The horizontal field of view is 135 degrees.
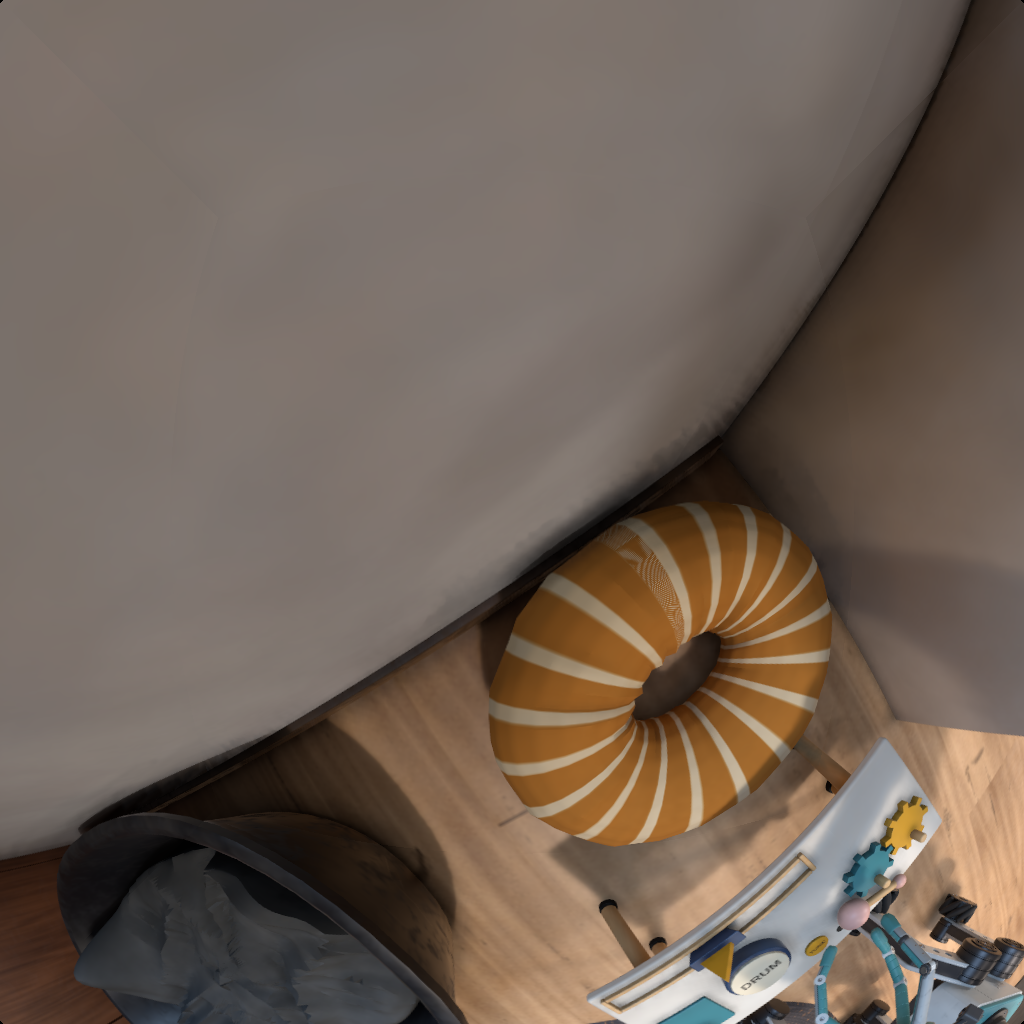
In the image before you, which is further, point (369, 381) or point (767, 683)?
point (767, 683)

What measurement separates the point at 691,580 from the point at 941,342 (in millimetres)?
338

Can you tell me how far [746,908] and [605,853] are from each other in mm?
293

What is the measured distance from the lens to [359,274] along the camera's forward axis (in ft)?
0.290

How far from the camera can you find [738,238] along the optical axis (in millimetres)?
163

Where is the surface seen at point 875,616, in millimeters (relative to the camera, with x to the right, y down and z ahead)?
(546, 157, 480)

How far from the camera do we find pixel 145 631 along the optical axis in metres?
0.142

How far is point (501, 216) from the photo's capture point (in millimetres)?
96

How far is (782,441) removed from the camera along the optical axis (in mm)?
514

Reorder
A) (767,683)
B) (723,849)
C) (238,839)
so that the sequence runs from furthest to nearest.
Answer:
(723,849) > (767,683) > (238,839)

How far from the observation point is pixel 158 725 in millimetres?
236

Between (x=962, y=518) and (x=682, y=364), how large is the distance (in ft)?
1.201

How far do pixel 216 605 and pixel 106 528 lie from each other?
0.087 metres

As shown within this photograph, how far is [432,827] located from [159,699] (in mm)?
514

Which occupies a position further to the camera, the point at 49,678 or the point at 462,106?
the point at 49,678

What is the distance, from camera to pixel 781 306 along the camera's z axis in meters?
0.283

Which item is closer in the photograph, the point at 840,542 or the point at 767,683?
the point at 767,683

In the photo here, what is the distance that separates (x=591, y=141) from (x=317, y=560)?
20.2 cm

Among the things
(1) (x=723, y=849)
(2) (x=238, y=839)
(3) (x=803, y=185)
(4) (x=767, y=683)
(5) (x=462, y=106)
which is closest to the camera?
(5) (x=462, y=106)

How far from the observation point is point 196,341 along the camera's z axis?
0.241ft

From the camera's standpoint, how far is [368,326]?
0.104 m

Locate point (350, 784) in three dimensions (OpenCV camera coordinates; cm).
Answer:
(-26.1, 44.0, 57.4)

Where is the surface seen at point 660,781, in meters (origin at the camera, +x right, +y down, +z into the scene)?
(0.161, 0.292, 0.390)
